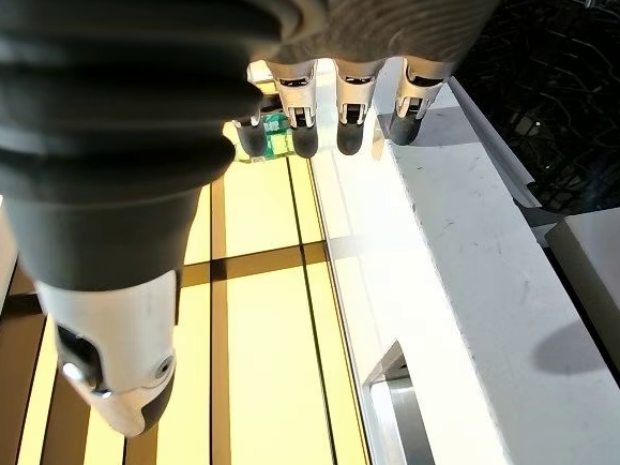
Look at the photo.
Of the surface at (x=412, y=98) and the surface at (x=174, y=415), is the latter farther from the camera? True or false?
True.
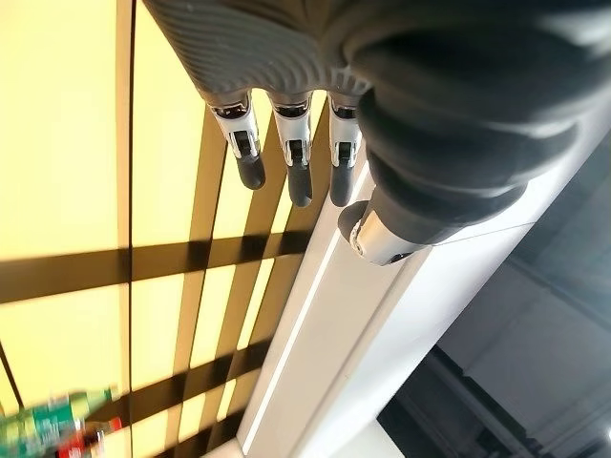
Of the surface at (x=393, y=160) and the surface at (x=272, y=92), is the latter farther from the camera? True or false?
True.
